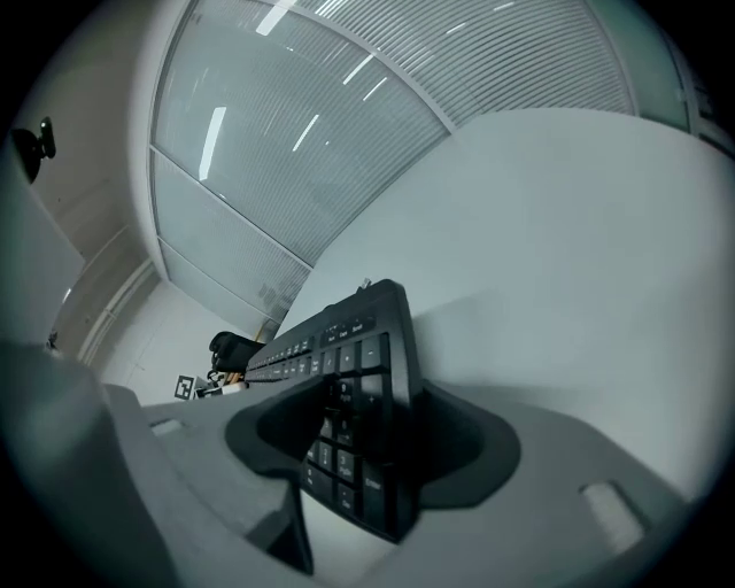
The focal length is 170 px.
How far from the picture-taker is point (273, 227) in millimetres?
994

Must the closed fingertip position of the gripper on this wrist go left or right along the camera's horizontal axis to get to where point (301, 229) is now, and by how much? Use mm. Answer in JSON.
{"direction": "left", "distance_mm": 385}

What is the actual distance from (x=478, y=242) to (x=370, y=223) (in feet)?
1.465

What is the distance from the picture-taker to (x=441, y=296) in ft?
0.530

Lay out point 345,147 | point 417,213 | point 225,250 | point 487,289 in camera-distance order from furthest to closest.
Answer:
point 225,250 > point 345,147 > point 417,213 > point 487,289

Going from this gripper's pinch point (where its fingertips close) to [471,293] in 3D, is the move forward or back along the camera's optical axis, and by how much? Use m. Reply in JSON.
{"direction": "forward", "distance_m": 0.031}

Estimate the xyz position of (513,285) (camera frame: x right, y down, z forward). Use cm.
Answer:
(11.3, -0.6, 10.9)

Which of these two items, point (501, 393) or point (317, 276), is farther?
point (317, 276)

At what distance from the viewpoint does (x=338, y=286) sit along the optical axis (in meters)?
0.412

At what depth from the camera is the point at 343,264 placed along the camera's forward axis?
0.486 meters

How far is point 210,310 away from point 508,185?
345.6 cm

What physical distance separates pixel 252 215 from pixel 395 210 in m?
0.996

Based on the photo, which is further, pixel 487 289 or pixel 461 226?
pixel 461 226

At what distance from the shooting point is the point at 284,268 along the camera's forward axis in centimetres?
124.9

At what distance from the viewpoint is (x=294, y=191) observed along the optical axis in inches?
31.75

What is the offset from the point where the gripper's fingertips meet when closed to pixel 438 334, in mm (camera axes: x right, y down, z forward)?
(69, -17, 33)

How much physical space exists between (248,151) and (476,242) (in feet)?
3.655

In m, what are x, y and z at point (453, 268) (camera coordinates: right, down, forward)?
(0.092, -0.026, 0.171)

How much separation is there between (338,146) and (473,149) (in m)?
0.596

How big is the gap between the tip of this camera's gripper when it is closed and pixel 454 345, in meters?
0.078

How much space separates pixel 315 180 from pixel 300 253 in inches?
19.81

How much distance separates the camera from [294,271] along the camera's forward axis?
1256 mm

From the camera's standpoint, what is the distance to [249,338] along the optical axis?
2.513 metres

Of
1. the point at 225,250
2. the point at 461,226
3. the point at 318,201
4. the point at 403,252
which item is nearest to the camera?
the point at 461,226

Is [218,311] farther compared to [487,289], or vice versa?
[218,311]

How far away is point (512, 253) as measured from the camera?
0.401ft

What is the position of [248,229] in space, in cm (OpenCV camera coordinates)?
(-81.1, -44.1, 102.0)
